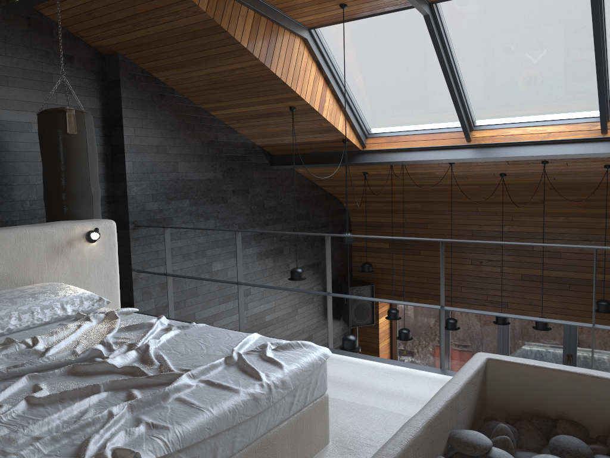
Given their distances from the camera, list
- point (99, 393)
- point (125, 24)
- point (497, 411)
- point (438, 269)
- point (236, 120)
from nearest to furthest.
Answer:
point (99, 393) → point (497, 411) → point (125, 24) → point (236, 120) → point (438, 269)

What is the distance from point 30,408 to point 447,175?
5.94 meters

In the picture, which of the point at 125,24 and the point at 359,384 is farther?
the point at 125,24

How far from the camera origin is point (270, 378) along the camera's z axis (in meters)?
1.97

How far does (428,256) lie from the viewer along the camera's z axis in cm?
851

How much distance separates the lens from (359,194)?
8.40 m

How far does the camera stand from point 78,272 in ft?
11.3

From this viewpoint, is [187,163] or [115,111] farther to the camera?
[187,163]

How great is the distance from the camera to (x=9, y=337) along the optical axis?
8.47ft

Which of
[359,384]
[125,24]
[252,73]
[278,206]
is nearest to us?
[359,384]

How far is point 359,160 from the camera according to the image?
6576 mm

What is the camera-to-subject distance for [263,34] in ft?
16.0

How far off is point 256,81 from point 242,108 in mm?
739

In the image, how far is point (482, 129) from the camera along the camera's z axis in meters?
5.79

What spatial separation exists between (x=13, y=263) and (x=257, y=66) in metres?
2.85

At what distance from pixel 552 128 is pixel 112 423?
516 cm

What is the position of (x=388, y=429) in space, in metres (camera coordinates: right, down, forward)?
(0.38, 0.92, 2.42)

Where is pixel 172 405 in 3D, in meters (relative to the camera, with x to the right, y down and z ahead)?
(-0.44, 0.59, 1.76)

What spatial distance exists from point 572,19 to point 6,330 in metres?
4.77

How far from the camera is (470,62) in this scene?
17.1 feet

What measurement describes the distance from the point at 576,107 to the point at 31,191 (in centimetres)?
523

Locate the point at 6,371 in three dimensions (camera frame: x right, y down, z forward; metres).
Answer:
(-1.14, 0.55, 2.01)

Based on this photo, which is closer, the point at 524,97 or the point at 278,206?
the point at 524,97
